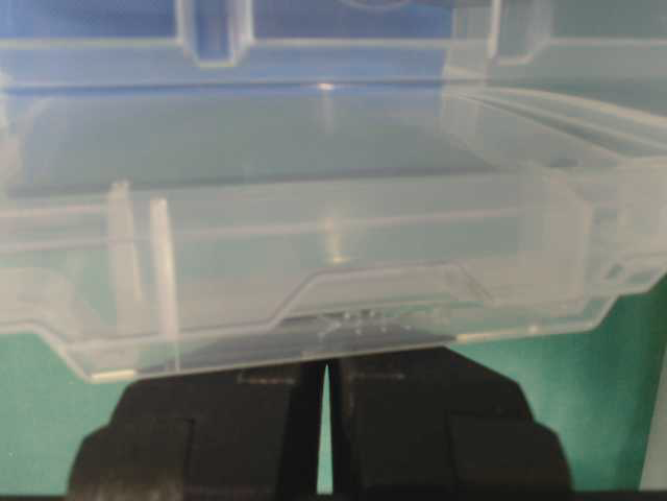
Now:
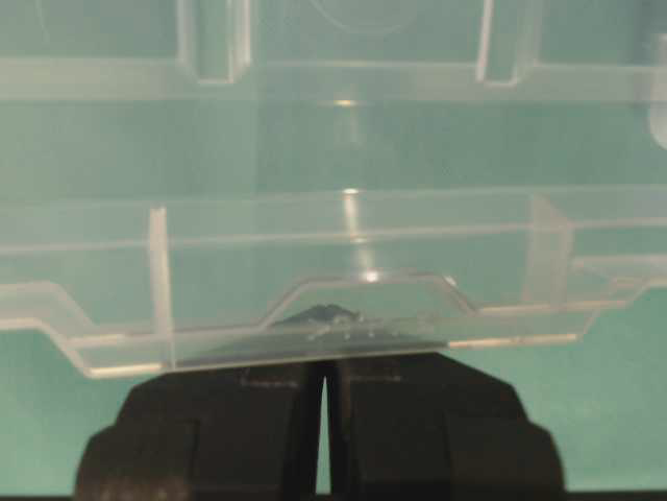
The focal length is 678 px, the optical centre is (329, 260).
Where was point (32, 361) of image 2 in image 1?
out of view
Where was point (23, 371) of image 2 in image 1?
out of view
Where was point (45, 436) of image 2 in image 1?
out of view
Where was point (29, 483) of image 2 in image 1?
out of view
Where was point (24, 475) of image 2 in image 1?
out of view
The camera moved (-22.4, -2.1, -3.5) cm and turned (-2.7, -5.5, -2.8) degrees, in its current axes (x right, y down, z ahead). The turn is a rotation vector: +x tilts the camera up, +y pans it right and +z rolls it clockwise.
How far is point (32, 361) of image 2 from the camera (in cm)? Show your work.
Match in image 1: out of view, so can't triangulate
Depth ≈ 27.8 cm
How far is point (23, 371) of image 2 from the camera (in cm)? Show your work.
Match in image 1: out of view, so can't triangulate
Depth ≈ 27.8 cm
